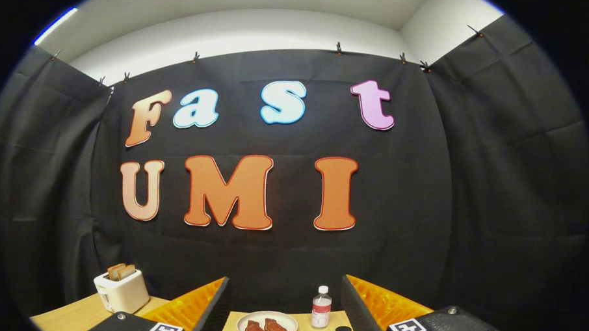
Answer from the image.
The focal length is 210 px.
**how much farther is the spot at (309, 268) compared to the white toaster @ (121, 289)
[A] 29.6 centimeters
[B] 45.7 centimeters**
[A] 29.6 centimeters

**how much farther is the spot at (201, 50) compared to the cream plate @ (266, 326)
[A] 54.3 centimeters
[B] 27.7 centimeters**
[A] 54.3 centimeters

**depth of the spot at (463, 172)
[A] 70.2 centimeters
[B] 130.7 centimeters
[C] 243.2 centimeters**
[A] 70.2 centimeters

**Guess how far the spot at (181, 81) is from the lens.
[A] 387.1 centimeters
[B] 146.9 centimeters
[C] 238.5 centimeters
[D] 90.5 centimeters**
[D] 90.5 centimeters

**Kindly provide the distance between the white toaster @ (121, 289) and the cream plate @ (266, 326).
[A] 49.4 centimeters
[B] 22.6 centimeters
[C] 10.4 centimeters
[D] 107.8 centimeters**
[A] 49.4 centimeters

